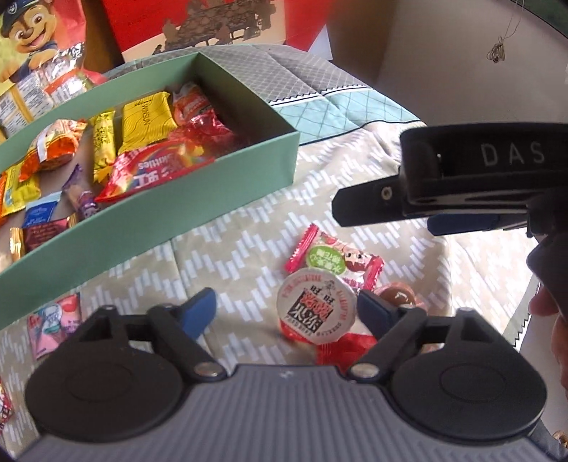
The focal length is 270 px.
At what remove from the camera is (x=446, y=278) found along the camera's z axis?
0.572ft

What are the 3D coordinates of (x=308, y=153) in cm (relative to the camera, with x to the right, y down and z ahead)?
(2.5, -7.8, 26.1)

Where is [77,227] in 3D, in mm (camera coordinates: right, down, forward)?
(-128, -2, 129)

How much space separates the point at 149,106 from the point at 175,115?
0.036 metres

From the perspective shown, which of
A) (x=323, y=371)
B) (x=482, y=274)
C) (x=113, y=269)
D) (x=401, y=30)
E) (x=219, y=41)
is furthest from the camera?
(x=401, y=30)

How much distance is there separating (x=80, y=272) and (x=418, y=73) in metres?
1.336

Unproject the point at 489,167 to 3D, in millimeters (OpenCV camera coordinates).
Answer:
(51, -15, 50)

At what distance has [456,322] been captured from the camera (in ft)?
0.253

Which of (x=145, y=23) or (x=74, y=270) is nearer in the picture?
(x=74, y=270)

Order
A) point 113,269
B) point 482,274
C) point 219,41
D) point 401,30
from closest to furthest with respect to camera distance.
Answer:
point 113,269, point 482,274, point 219,41, point 401,30

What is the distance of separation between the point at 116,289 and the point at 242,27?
0.529 m

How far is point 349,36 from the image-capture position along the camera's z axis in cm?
83.8

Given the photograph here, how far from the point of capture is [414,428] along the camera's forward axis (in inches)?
1.53

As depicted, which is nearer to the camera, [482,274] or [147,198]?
[147,198]

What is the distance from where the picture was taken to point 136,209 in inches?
6.01

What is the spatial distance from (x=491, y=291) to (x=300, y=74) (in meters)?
0.384

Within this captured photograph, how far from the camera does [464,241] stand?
0.212 meters

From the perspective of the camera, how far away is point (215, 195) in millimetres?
188

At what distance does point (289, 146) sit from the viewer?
0.193 m

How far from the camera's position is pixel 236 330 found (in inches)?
6.37

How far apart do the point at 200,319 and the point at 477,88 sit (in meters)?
1.230

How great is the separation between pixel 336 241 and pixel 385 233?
0.053 m

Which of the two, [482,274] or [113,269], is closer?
[113,269]
